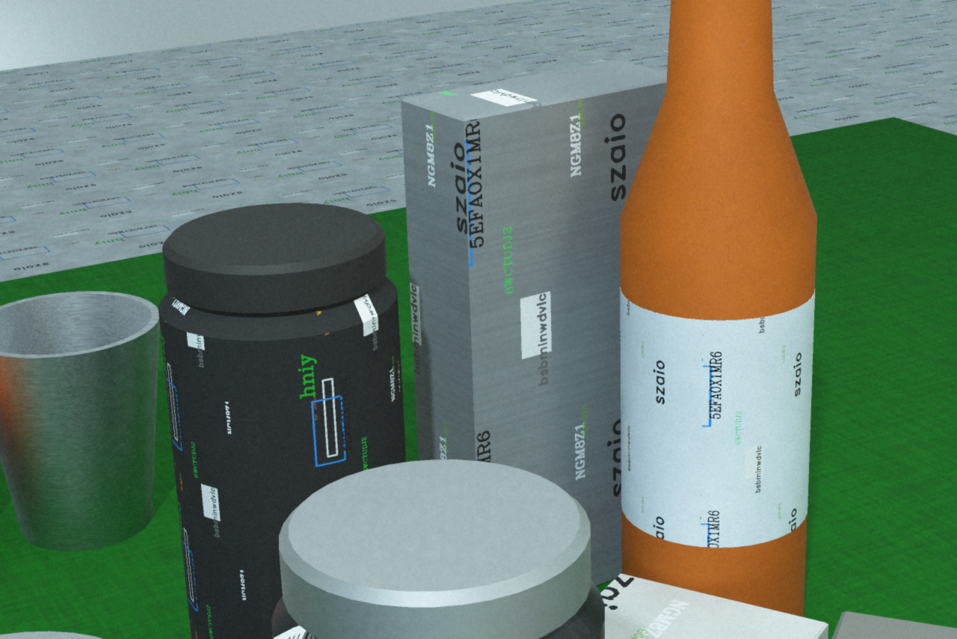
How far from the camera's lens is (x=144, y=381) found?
25.41 inches

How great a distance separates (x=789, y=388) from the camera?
546mm

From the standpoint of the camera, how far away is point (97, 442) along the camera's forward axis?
0.64 meters

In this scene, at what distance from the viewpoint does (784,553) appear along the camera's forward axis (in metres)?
0.56

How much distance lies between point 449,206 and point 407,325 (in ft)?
1.05

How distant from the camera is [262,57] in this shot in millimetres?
4991

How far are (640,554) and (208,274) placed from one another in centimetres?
17.4

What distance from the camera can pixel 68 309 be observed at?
26.82 inches

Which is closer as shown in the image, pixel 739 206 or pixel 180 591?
pixel 739 206

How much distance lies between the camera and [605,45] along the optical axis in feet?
16.38

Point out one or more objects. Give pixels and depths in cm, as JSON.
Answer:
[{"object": "jar", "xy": [271, 388], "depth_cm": 49.5}]

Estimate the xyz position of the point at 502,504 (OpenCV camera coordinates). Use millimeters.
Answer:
(5, 36, 353)

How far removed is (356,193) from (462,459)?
3.12 m

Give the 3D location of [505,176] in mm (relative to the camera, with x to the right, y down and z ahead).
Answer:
(8, -44, 548)

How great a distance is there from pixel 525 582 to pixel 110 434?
0.34 meters

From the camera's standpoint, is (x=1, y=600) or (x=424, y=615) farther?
(x=1, y=600)

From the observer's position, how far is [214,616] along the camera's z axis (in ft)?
1.74

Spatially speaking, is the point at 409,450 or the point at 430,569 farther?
the point at 409,450
